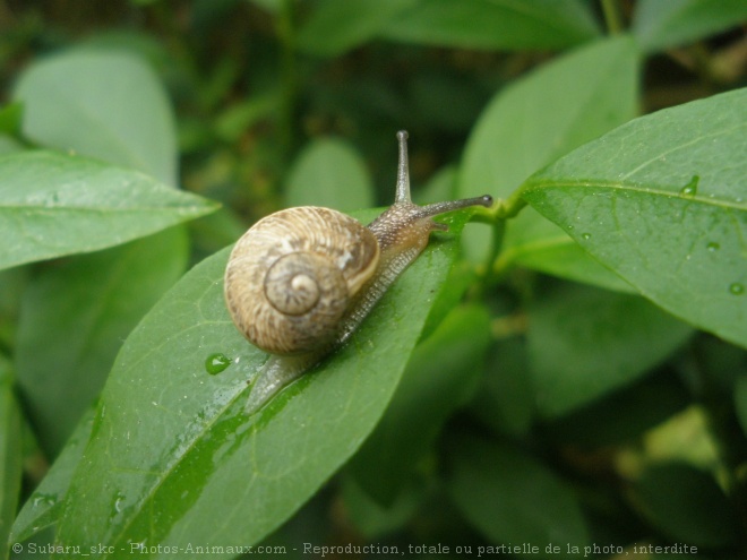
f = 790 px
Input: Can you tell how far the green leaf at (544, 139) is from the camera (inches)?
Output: 3.9 inches.
